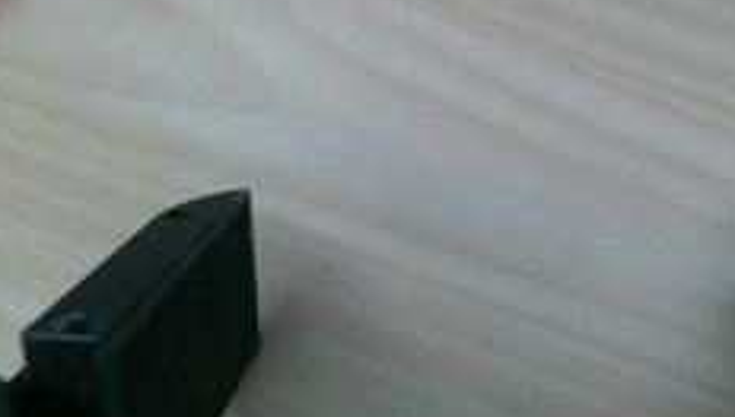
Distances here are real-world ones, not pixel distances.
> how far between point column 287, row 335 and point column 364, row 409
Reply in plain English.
Measured in 3D, the distance from point column 287, row 335 to point column 364, row 409 is 0.016 m.
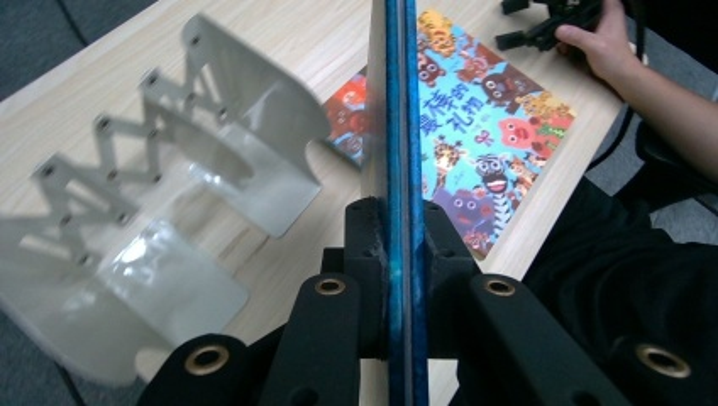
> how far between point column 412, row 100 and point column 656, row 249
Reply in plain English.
Measured in 3D, the distance from point column 412, row 100 to point column 656, row 249 is 0.583 m.
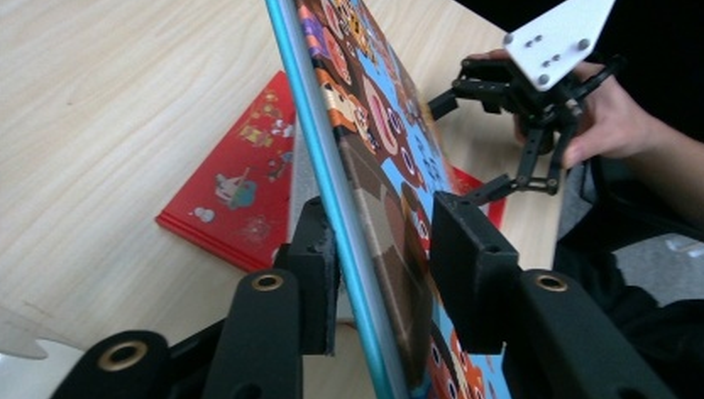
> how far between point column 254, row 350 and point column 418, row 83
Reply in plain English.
Measured in 3D, the distance from point column 254, row 350 to point column 418, row 83 is 0.387 m.
